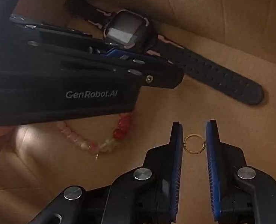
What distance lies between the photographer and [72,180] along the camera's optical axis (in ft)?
0.698

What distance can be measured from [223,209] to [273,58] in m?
0.136

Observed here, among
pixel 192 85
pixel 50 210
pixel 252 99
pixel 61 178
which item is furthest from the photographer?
pixel 61 178

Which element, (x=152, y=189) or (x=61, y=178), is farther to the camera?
(x=61, y=178)

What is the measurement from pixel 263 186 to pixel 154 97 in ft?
0.444

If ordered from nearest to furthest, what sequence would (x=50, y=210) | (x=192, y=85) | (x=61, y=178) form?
(x=50, y=210) < (x=192, y=85) < (x=61, y=178)

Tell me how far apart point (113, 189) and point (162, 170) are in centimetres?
2.1

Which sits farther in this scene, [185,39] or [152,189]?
[185,39]

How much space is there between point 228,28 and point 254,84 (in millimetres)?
47

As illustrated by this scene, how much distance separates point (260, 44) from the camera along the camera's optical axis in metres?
0.145

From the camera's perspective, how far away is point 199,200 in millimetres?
167

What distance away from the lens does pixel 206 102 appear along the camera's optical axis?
176 millimetres

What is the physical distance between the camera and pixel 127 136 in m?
0.198

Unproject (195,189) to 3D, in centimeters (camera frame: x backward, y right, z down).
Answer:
(-17.0, 4.1, 6.2)

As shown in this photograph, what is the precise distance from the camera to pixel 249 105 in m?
0.162

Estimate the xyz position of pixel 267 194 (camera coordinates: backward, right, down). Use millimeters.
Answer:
(-63, 39, 28)

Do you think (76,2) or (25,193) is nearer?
(25,193)

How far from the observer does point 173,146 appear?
0.319 feet

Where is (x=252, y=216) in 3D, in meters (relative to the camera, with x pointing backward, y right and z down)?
(-0.060, 0.033, 0.034)

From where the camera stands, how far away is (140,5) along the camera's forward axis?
19.3 centimetres

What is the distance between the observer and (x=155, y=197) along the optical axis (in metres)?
0.074

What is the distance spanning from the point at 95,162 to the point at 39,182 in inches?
3.09

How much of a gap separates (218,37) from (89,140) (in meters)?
0.145
